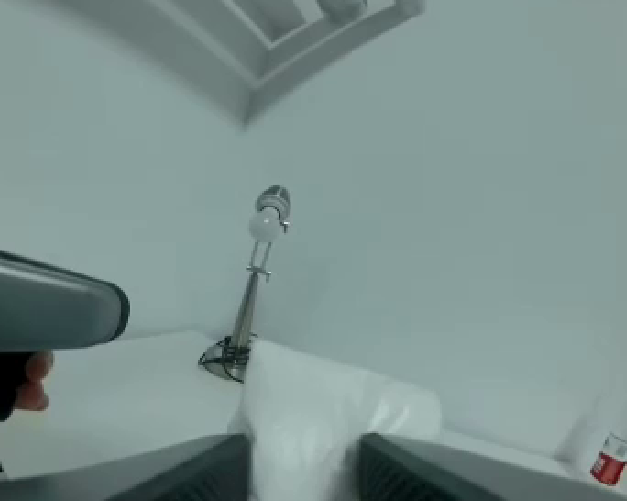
Question: Estimate the distance from the camera to the tissues at [314, 408].
a. 48 mm
b. 106 mm
Answer: b

Question: Am I right that point [182, 105] is closer to the camera than point [50, 243], or not?
a. No
b. Yes
Answer: a

Question: how far is it the tissues at [314, 408] to point [519, 307]
a. 595 mm
b. 321 mm
c. 1105 mm
d. 173 mm
Answer: a

Question: Depth reading at point [153, 301]?
a. 329 mm
b. 1453 mm
c. 692 mm
Answer: c

Question: how much further is point [134, 175] than point [519, 307] from the cam
a. 186 mm
b. 108 mm
Answer: b

Question: i need the depth for point [483, 386]
a. 322 mm
b. 506 mm
c. 205 mm
d. 130 mm
Answer: b

Question: Find the depth of point [180, 230].
a. 1307 mm
b. 3953 mm
c. 2273 mm
d. 752 mm
Answer: d

Question: How much is the distance from point [134, 175] to point [180, 230]?
a. 200 mm
b. 368 mm
c. 676 mm
Answer: a

